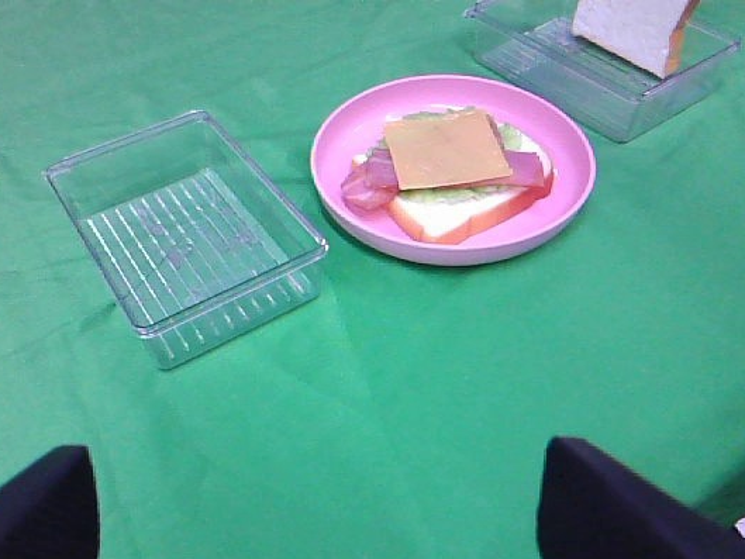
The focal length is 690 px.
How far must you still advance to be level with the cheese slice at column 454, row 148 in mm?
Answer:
About 429 millimeters.
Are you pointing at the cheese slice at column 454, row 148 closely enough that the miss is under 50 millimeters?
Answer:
No.
